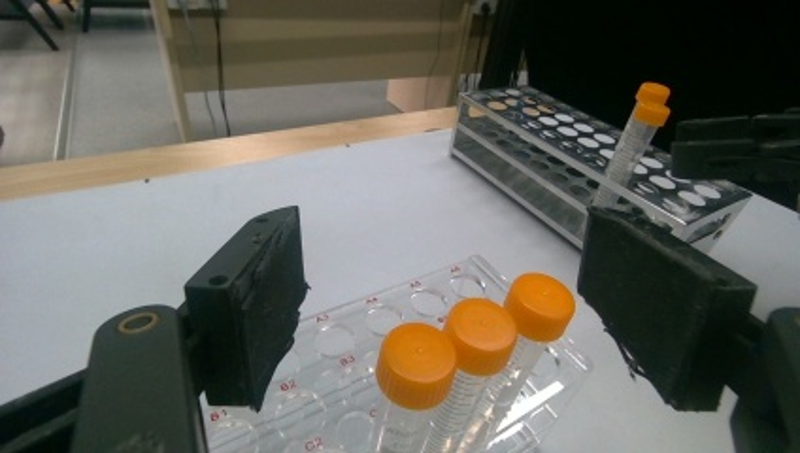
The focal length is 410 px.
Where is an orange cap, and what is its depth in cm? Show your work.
Pixel: (416, 369)
Endpoints: (402, 407), (429, 324)
Size in pixels = sqrt((429 - 402)^2 + (407 - 324)^2) = 87 px
Real size ≈ 2.2 cm
Depth = focal length * real size / size in pixels = 410 * 2.2 / 87 = 10.4 cm
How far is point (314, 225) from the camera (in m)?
0.341
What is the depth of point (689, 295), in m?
0.070
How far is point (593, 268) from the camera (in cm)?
9.7
